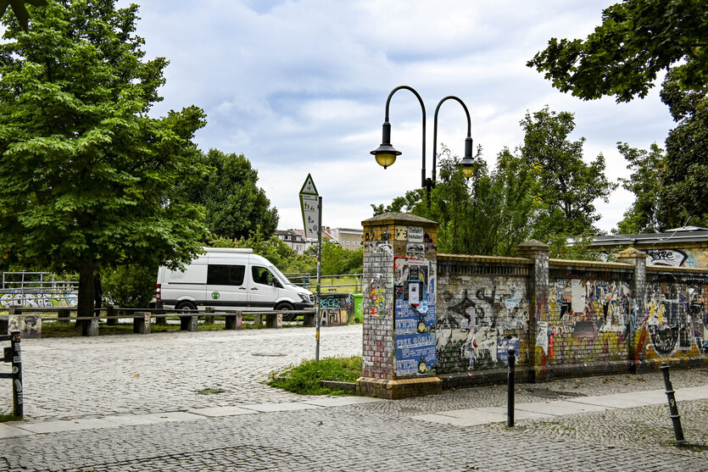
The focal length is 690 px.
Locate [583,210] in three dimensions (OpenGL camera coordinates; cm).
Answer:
(1496, 166, -4462)

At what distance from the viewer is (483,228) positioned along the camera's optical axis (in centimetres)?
1630

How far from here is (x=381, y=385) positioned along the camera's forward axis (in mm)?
9898

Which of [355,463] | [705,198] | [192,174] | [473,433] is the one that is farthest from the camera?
[705,198]

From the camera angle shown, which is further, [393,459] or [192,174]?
[192,174]

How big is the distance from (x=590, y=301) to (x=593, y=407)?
4056 millimetres

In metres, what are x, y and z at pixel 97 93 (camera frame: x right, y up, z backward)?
(-7.51, 4.16, -20.03)

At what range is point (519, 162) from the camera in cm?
1803

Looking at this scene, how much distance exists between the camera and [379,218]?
10.3 m

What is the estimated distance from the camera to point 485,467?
19.8 feet

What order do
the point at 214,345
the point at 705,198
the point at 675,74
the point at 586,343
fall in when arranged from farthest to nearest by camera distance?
the point at 705,198
the point at 214,345
the point at 586,343
the point at 675,74

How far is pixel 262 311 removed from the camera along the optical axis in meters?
23.3

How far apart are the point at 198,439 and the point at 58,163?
577 inches

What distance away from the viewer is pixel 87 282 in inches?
822

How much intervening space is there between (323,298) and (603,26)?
63.0 feet

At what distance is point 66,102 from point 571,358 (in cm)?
1481

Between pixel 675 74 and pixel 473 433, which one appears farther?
pixel 675 74

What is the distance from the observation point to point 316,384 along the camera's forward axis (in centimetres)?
1063

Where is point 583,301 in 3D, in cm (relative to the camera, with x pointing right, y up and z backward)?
(442, -125, -1317)

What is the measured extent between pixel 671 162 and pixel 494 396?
81.5 ft

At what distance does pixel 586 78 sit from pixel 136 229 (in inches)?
534

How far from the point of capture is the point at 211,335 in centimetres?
2034

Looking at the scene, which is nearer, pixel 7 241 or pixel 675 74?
pixel 675 74
